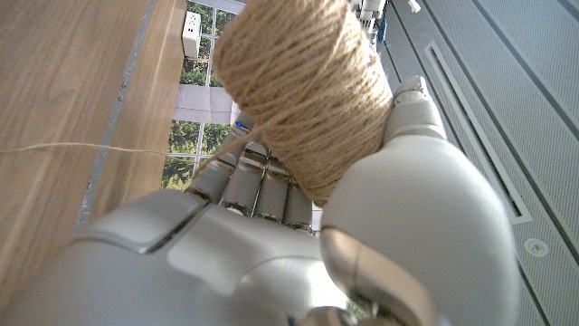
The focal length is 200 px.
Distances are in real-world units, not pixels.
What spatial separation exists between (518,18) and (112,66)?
1.759m

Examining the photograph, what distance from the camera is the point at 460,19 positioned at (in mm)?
1319

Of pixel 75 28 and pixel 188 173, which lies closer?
pixel 75 28

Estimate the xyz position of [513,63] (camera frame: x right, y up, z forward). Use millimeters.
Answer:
(1176, 525, 1073)

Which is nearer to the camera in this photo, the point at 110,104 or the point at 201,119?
the point at 110,104

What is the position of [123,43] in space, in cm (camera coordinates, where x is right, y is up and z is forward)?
(-28.6, 19.6, 33.8)

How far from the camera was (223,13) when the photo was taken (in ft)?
2.932

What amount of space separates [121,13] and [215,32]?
1.967ft

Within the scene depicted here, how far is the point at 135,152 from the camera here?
39.6 centimetres

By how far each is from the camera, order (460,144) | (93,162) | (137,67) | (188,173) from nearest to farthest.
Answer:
1. (93,162)
2. (137,67)
3. (188,173)
4. (460,144)

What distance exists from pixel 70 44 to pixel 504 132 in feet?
5.366

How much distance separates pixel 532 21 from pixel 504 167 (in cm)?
68.8

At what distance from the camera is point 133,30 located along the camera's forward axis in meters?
0.371

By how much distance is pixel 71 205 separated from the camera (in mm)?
238

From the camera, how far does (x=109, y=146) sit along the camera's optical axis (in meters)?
0.309

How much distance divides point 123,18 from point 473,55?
171.5cm

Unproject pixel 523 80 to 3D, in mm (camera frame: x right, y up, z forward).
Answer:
(1183, 428, 1033)

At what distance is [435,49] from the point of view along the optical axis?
1.462 metres

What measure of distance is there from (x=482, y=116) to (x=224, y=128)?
1.441 m

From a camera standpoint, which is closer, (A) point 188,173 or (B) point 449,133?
(A) point 188,173

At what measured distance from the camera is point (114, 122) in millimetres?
319

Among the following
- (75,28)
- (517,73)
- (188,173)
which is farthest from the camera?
(517,73)

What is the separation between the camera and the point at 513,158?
40.92 inches
